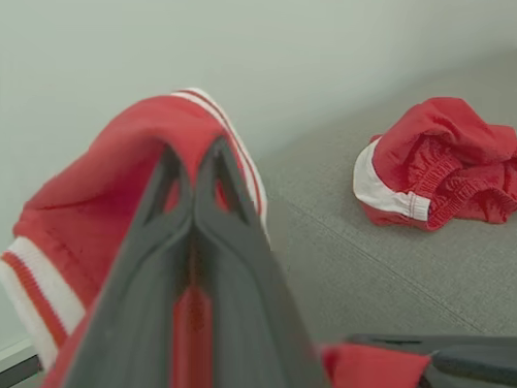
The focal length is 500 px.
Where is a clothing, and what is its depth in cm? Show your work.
Position in the image: (447, 168)
Edges: (443, 97), (457, 215)
Apparent span = sqrt((457 - 443)**2 + (215 - 97)**2) = 119 px
Actual span ~ 12.6 cm
Depth = focal length * actual span / apparent span = 500 * 12.6 / 119 = 52.9 cm
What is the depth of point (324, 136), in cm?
71.3
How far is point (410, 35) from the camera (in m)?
1.020
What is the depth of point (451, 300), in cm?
46.6
